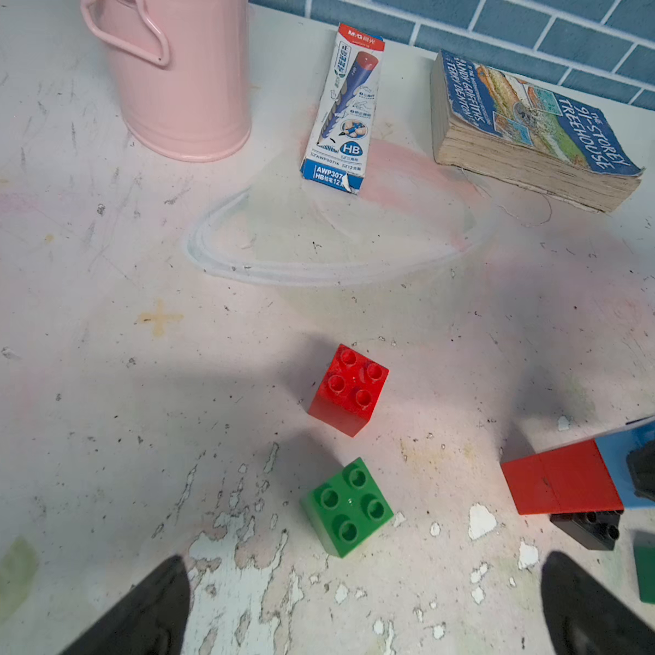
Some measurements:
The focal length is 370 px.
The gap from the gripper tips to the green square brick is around 0.085 m.
